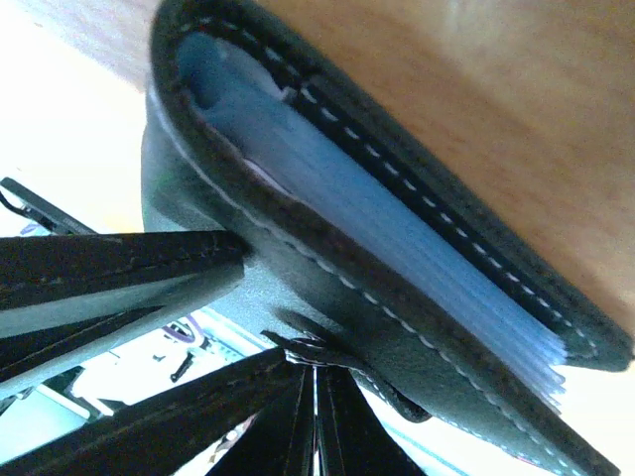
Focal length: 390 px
**Tell me the distance from the viewpoint to the holder seen at (298, 268).**
5.4 centimeters

**Which one is closer to the lens, pixel (599, 63) or pixel (30, 355), in this image?**
Pixel (599, 63)

**Tell me the distance between the camera and pixel (338, 160).**
4.7 centimeters

**which is nearer, pixel (92, 52) or pixel (269, 105)**
Pixel (269, 105)

